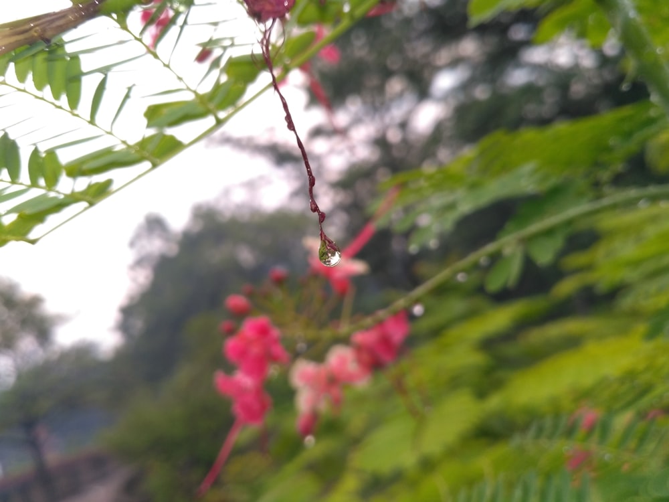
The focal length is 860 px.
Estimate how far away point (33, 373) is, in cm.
52.9
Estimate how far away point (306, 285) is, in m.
0.379
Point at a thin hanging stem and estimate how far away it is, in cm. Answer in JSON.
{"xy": [298, 140], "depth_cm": 19.1}
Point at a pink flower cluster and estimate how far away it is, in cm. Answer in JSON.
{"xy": [246, 379], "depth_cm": 43.4}
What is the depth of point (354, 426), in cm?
55.4
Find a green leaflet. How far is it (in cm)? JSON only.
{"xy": [102, 162], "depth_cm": 20.5}
